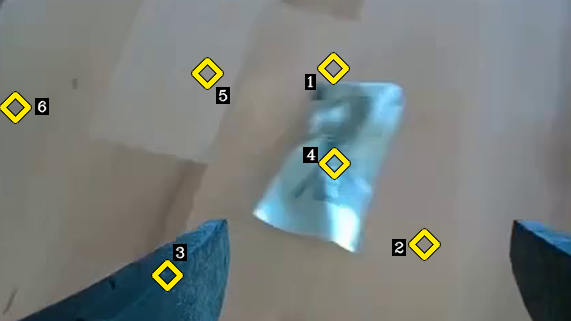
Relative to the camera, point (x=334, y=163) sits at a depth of 14.7 cm.
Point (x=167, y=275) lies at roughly 7.8 cm from the camera.
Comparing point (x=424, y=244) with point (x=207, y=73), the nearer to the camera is point (x=424, y=244).
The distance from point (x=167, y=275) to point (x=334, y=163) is 8.1 cm.
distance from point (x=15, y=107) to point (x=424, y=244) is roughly 15.1 cm
